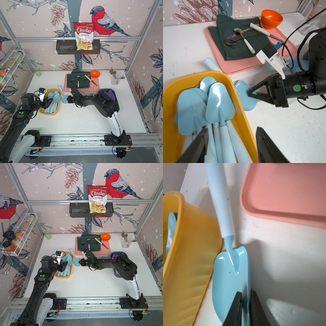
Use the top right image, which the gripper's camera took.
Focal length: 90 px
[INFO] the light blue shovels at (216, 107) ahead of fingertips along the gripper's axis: 4 inches
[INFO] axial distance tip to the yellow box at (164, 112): 3 inches
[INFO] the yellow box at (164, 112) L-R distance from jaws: Left: 6 inches
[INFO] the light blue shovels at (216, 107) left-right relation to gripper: Left
